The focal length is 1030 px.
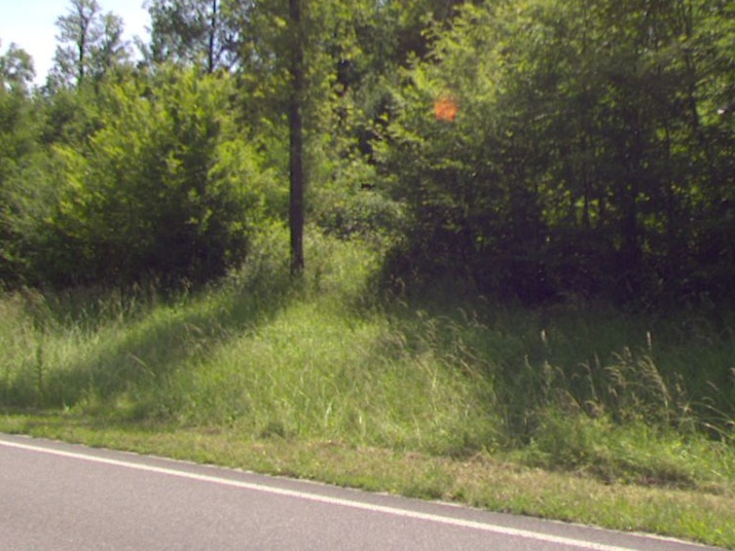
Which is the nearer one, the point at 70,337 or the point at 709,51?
the point at 709,51

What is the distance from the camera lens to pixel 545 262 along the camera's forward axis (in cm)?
1561

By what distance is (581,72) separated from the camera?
14.6m

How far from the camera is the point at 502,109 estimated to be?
49.1ft

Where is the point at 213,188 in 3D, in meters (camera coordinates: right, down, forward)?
(-3.24, -1.79, 21.81)

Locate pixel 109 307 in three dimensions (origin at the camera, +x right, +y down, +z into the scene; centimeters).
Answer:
(-549, 68, 2204)

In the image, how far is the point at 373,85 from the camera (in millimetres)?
34389

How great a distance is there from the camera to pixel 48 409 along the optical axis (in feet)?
47.1

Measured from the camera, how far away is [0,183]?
28.2 metres

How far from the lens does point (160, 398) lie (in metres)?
13.2

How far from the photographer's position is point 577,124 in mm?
14968

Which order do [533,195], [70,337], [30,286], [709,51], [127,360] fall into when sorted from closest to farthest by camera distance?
[709,51]
[127,360]
[533,195]
[70,337]
[30,286]

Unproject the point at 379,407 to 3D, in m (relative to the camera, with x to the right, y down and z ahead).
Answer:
(0.16, 1.54, 12.33)

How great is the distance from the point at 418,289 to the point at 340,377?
451 cm

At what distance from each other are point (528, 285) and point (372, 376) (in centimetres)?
464

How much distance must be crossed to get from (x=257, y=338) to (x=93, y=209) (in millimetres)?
7842

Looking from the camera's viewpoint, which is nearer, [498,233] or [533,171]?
[533,171]

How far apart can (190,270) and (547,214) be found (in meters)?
8.70

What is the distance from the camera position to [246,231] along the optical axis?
22.7m

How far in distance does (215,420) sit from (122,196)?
11.2m

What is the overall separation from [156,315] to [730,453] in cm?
1299

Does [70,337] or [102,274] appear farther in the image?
[102,274]

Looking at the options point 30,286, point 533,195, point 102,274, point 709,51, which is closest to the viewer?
point 709,51
